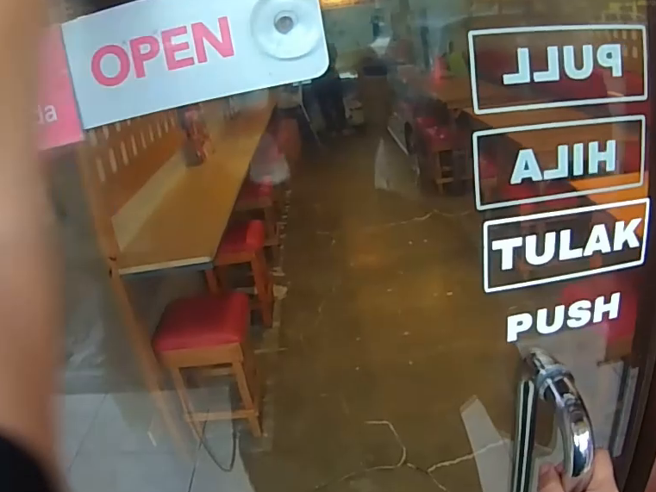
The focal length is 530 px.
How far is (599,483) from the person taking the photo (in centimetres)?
34.4

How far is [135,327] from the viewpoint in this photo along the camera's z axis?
5.402 feet

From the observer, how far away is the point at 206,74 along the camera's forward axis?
302 millimetres

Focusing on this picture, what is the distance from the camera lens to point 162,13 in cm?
28.6

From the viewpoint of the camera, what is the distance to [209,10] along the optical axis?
0.287 m

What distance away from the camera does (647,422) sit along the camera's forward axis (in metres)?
0.412

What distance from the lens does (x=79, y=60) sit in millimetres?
291

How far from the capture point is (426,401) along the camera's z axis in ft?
6.514

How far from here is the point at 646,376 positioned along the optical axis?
41.0 centimetres
